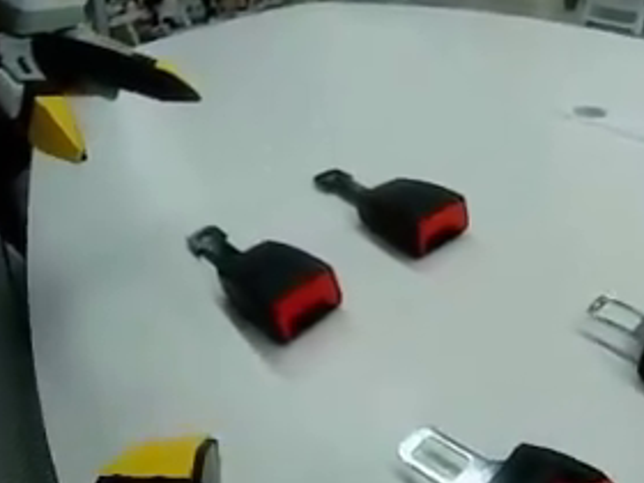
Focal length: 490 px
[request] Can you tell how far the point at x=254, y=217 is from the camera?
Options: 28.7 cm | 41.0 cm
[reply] 41.0 cm
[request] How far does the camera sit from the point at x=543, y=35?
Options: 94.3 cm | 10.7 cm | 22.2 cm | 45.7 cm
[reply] 94.3 cm
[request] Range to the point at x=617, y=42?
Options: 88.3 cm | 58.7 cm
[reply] 88.3 cm
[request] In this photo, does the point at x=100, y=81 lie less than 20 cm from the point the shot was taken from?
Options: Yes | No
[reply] No
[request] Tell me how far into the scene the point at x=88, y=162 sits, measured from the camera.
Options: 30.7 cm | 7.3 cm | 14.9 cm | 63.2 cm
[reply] 63.2 cm
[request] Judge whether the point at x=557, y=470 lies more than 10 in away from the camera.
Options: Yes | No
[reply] No
